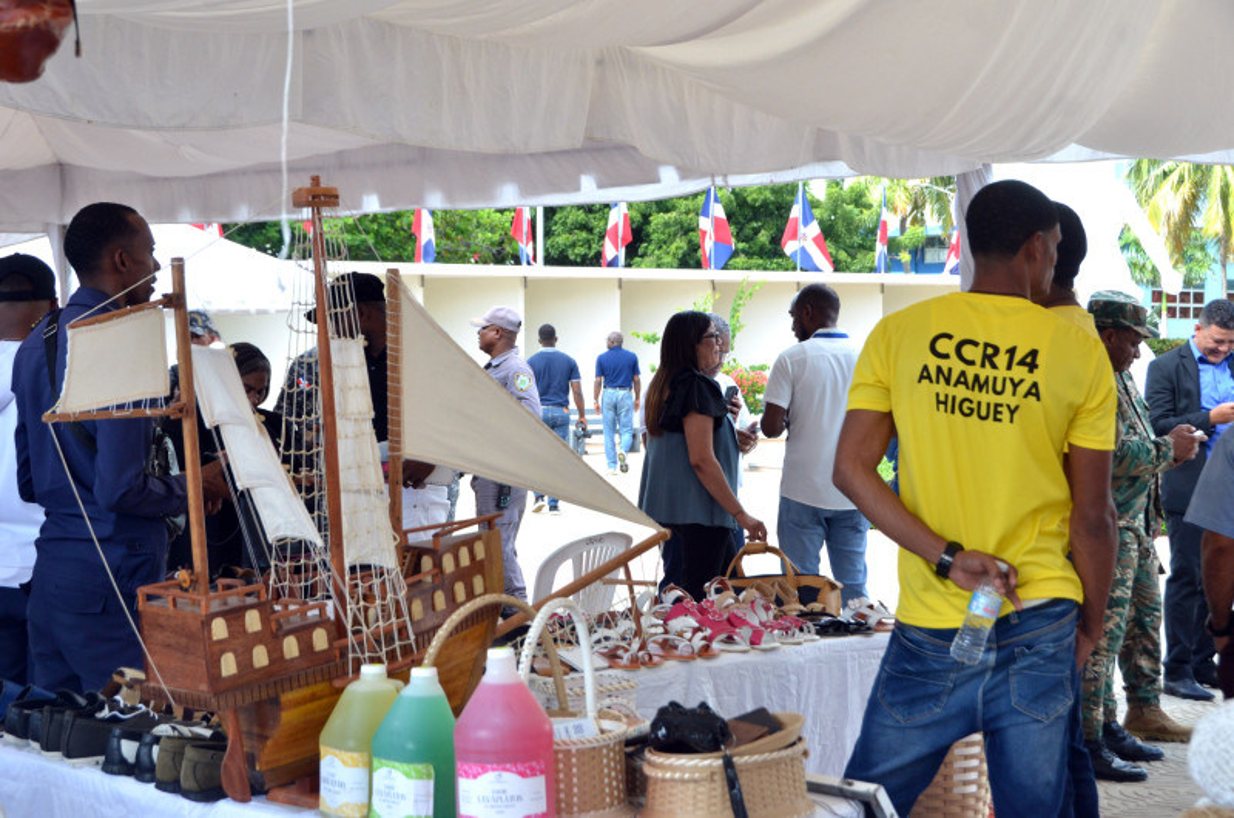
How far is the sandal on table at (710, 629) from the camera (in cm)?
360.4
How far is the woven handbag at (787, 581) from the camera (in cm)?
410.5
